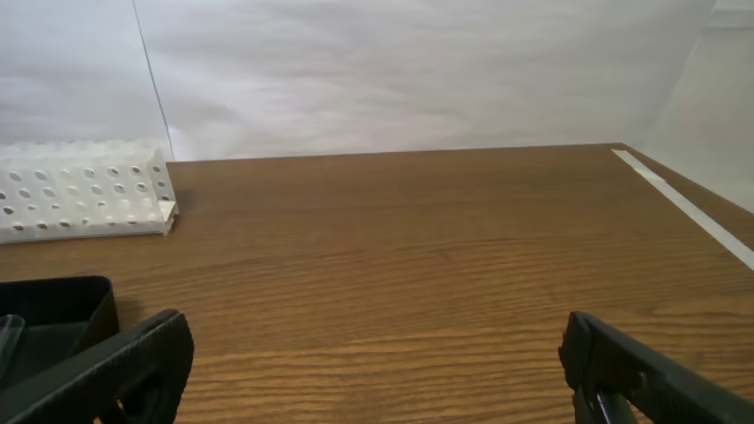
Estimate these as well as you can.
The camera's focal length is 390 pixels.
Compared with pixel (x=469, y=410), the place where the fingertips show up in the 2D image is higher.
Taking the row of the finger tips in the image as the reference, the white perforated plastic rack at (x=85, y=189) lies above it.
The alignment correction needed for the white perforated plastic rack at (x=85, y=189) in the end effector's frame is 0.312 m left and 0.093 m down.
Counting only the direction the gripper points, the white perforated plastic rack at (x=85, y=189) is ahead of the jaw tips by 0.291 m.
